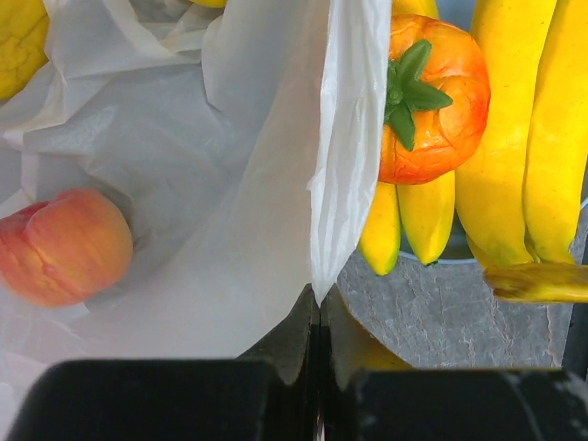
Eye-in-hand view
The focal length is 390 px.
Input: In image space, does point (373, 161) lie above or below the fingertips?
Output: Point (373, 161) appears above the fingertips in the photo.
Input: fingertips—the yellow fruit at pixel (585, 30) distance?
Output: Estimated at 167 mm.
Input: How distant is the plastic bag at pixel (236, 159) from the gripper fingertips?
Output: I'd put it at 130 mm.
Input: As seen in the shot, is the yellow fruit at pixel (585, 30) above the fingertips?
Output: Yes.
